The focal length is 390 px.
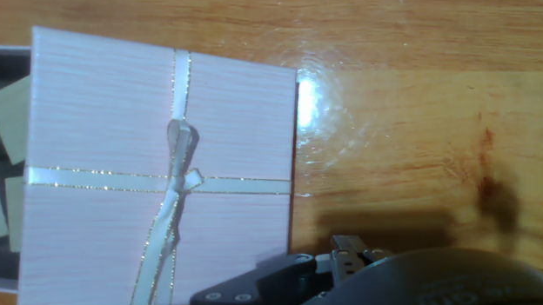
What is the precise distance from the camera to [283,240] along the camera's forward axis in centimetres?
25.7

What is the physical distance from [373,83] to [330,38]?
0.046 m

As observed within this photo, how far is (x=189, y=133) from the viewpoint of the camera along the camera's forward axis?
22.5 centimetres

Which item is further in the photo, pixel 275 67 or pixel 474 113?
pixel 474 113

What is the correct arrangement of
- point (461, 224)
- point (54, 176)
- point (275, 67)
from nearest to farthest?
point (54, 176) < point (275, 67) < point (461, 224)

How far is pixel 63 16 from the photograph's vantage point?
30.9 centimetres

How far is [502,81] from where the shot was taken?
276 mm

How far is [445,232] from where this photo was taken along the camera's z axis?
278 millimetres

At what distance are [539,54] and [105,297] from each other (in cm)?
32.0

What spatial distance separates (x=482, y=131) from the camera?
277 mm

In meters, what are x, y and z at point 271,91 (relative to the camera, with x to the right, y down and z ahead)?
(0.000, -0.039, 0.253)

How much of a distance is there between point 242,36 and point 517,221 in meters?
0.237

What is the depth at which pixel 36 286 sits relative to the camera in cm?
20.2

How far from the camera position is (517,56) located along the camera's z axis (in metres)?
0.276

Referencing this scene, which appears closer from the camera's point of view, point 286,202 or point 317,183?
point 286,202

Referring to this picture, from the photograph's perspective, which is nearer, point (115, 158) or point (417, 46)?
point (115, 158)

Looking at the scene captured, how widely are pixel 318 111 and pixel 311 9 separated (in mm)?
75

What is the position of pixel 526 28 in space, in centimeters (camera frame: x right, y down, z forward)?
(18.0, -8.8, 27.6)

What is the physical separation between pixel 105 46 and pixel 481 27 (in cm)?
24.9

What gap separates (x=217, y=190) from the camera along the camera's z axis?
0.785 ft

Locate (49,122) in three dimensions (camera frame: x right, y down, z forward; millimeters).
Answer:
(-114, -15, 205)

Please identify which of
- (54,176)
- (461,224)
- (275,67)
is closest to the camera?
(54,176)

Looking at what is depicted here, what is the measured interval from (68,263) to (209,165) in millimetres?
90
